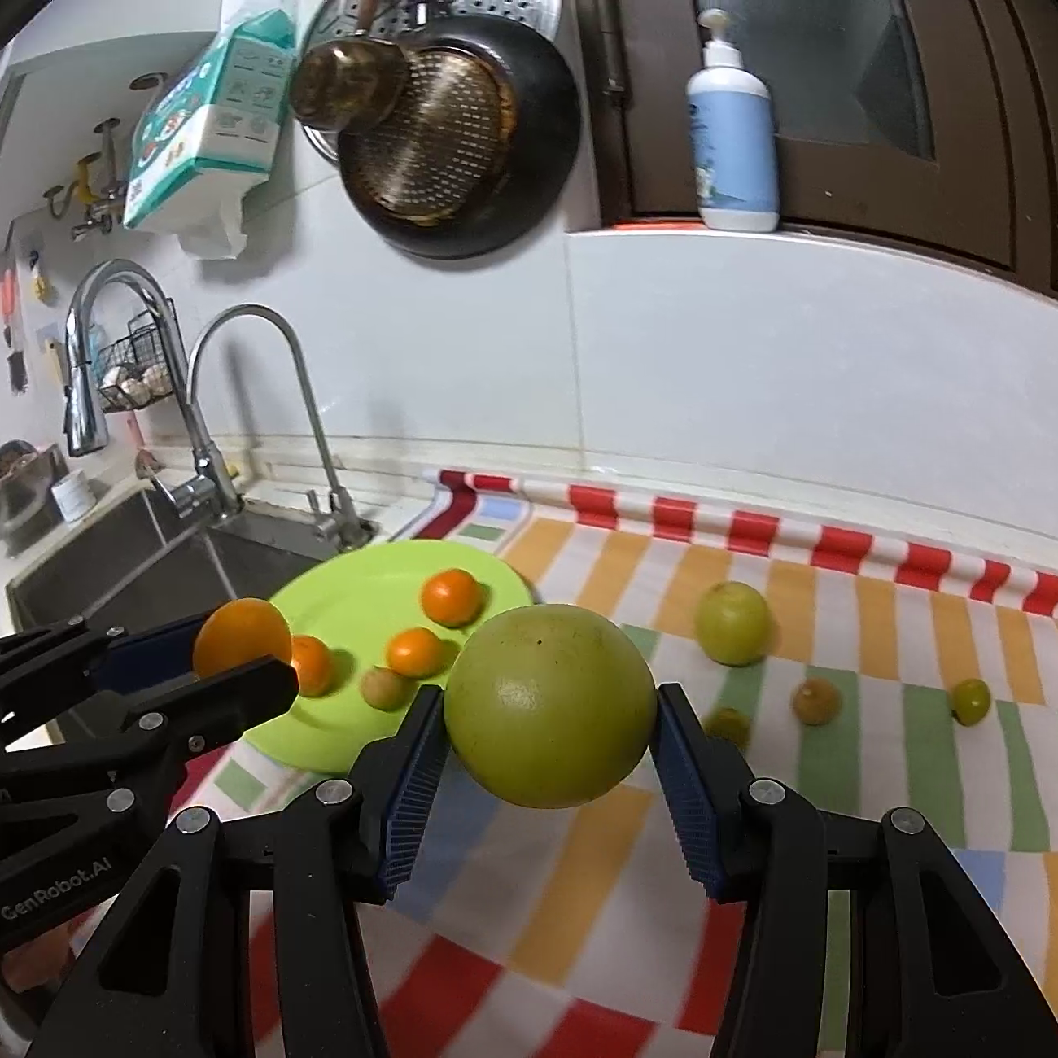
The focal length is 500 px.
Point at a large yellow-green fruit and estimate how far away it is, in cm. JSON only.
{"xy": [548, 706], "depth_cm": 9.6}
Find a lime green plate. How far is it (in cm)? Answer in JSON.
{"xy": [363, 596], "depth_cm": 37.6}
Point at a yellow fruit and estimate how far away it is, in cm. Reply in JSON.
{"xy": [734, 618], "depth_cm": 27.6}
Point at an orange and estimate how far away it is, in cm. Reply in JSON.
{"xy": [246, 630], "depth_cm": 13.2}
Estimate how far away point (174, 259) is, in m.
0.50
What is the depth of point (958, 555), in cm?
29.5
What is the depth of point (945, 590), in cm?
31.5
